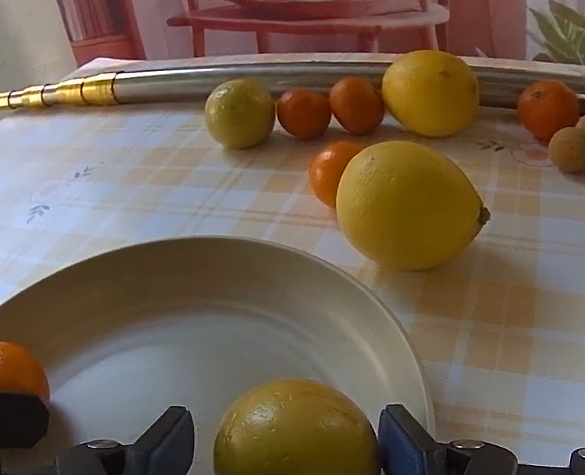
Query: What's the 3D distance pixel (114, 354) to pixel (150, 395)? A rough figure will do.
Result: Estimated: 0.03 metres.
Query: What's the 3D distance pixel (18, 14) to pixel (472, 254)? A rough figure will do.
Result: Estimated: 1.29 metres.
Query: What's the 3D distance pixel (534, 233) to pixel (270, 411)? A rough figure will do.
Result: Estimated: 0.19 metres.
Query: I need to know which of pixel (18, 14) and pixel (472, 254) is farther from the camera.
Result: It's pixel (18, 14).
Query: Pick the nearer of pixel (460, 20) and pixel (534, 233).
Result: The nearer one is pixel (534, 233).
Query: From the camera, how far is pixel (150, 395)? A rough figure will do.
Result: Approximately 0.21 metres.
